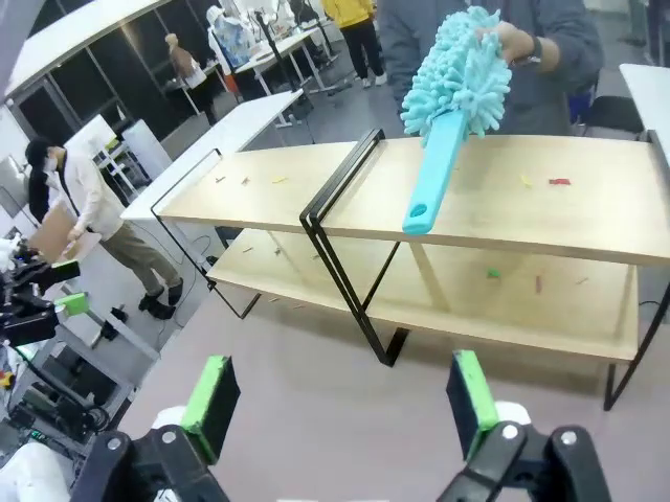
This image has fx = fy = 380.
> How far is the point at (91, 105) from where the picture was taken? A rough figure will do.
The camera is 16 feet from the point at (91, 105).
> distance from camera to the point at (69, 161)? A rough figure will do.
That's 6 feet.
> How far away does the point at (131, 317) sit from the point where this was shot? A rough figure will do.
About 9 feet from the camera.
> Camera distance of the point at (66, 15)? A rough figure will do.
It's roughly 12 feet from the lens.
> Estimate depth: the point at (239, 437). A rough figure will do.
Looks like 2 feet.
